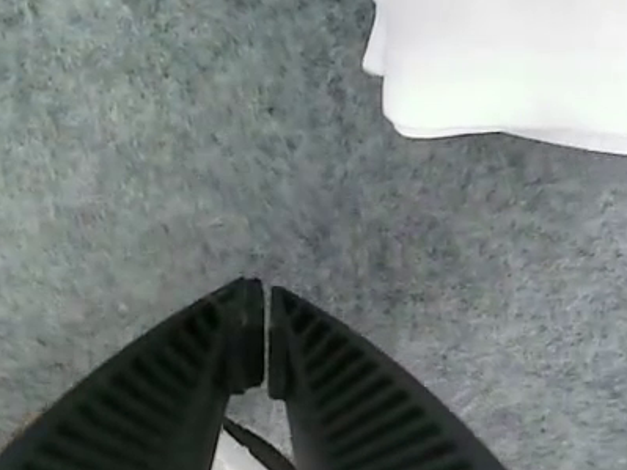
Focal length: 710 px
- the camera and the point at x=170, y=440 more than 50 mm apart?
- yes
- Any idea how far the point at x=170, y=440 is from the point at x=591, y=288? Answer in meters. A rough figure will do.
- approximately 0.18 m
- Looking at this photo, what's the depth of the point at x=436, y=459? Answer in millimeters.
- approximately 91 mm
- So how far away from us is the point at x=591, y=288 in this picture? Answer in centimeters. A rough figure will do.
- approximately 24 cm
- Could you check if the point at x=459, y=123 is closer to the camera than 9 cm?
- no
